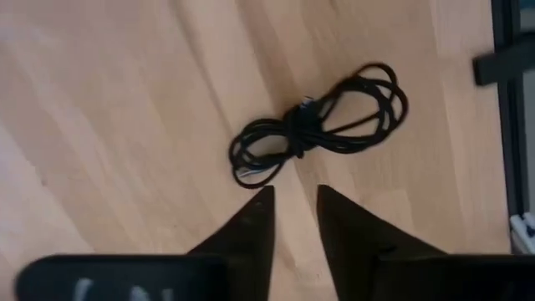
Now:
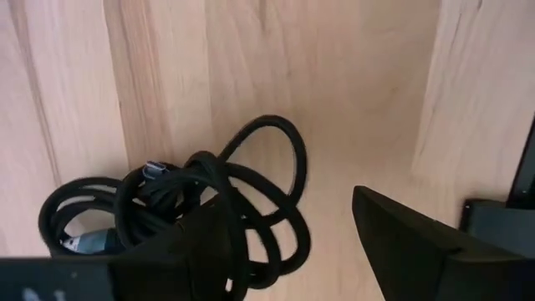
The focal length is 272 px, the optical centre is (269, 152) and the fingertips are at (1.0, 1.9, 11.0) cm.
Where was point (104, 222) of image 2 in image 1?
[276, 145]
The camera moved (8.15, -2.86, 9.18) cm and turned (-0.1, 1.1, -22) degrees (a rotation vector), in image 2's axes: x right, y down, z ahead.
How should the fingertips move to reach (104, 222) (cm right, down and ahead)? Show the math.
Same point in image 1: (276, 145)
Lens distortion: small
Corrected for the turn = (276, 145) rotated by (0.1, -1.1, 22) degrees = (273, 147)
Disparity in x = 273 - 104 = 169 px
Pixels from centre = 273 - 269 = 4 px
Depth = (focal length · move right - pixels from centre · move ahead) / disparity = (272 · 8.15 - 4 · 9.18) / 169 = (2216.8 - 36.72) / 169 = 2180.08 / 169 = 12.9 cm
Right of the camera ≈ -8.0 cm
Down from the camera ≈ 3.4 cm
From the fingertips = (right, down, depth) - fingertips = (-8.0, 3.4, 12.9) - (1.0, 1.9, 11.0) = (-9.0, 1.5, 1.9) cm
If I closed now, would that point be between the fingertips? no
